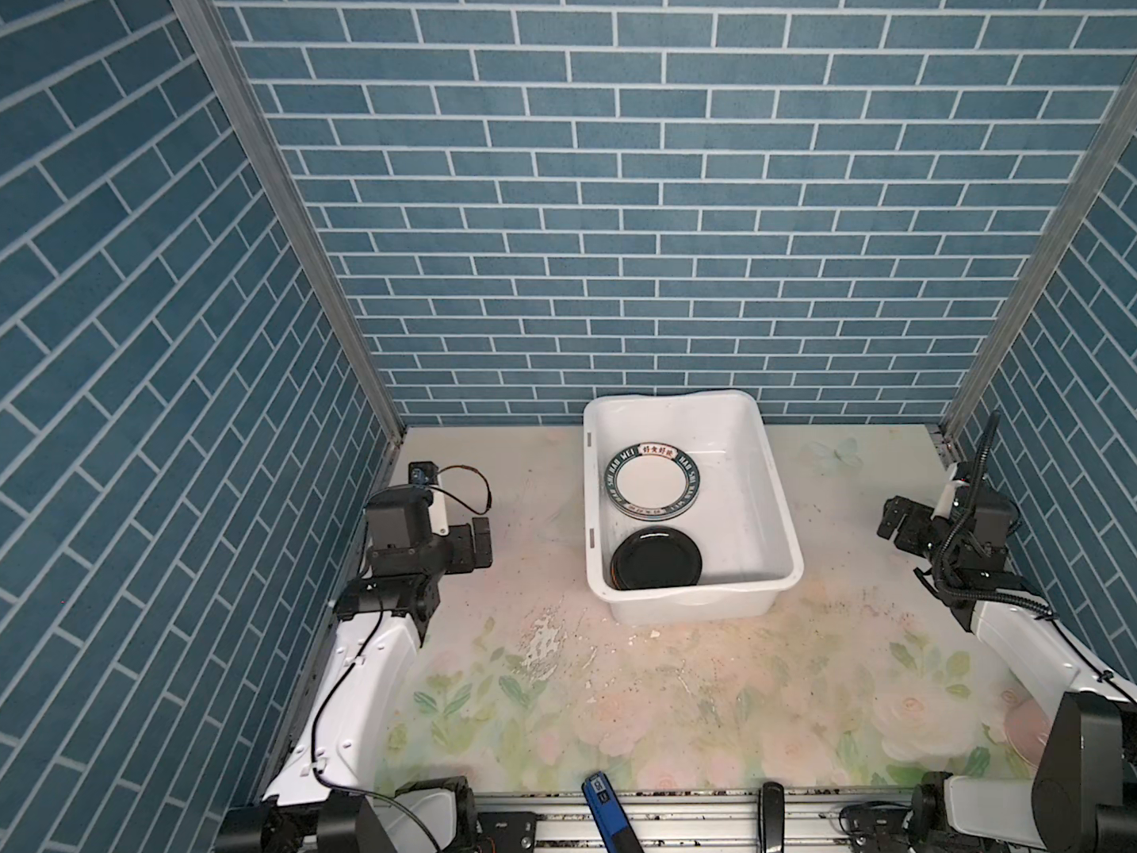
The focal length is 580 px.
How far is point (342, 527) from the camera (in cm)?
106.8
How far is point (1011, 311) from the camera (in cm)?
104.2
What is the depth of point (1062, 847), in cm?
44.1
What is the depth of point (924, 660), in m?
0.919
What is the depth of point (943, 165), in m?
0.868
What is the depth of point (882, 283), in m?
1.013
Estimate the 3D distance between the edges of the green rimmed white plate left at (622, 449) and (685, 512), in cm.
18.7
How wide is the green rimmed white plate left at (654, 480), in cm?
18.6
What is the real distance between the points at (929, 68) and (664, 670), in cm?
91.8
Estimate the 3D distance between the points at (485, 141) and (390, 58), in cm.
14.3
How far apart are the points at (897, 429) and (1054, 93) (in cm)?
61.8
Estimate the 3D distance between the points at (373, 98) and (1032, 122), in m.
0.920
